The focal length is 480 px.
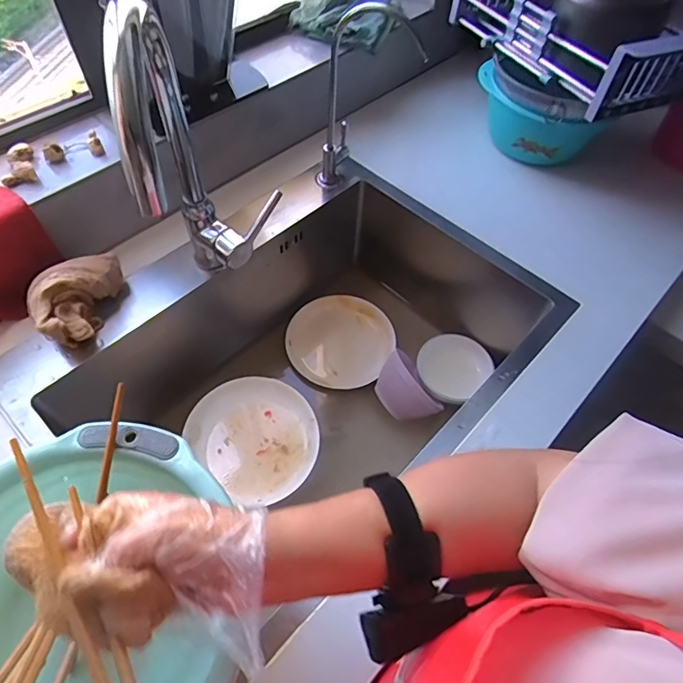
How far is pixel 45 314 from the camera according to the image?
1.720 feet

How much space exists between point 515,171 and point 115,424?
763 millimetres

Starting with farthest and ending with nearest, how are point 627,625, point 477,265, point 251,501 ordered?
1. point 477,265
2. point 251,501
3. point 627,625

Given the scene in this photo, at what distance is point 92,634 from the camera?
27.2 centimetres

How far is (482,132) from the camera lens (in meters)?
0.905

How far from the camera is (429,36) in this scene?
92.7cm

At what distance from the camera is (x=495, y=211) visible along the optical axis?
1.006 m

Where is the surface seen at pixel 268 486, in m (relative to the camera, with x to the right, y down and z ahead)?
(-0.099, 0.197, 0.644)

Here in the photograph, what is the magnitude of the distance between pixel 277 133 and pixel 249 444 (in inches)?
18.33

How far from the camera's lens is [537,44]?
0.687 meters

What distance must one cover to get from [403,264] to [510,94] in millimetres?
304

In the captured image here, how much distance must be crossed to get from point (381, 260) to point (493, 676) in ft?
2.251

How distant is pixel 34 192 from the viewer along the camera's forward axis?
0.554m

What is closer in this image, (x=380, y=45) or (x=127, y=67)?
(x=127, y=67)

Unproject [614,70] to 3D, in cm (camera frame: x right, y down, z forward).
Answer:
(33.3, -33.1, 58.1)

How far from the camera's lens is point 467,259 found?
70.5 centimetres

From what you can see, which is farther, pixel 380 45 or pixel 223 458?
pixel 380 45

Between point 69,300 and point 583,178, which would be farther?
point 583,178

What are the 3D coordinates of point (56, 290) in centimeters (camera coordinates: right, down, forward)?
(-31.8, -5.7, 53.1)

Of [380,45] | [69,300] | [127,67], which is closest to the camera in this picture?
[127,67]

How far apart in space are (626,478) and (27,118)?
2.371 feet

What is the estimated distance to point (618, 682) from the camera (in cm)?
20.1

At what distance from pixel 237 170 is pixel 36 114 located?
27.7 centimetres
